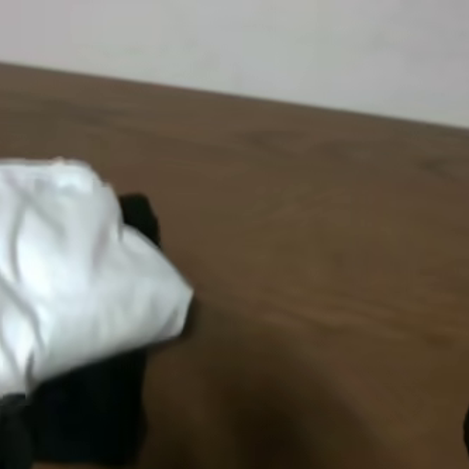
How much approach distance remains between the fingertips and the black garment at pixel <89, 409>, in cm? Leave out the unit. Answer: 11.4
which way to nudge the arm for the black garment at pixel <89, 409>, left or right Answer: left
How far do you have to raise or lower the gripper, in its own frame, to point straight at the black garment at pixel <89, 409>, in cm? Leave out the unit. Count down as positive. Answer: 11.2
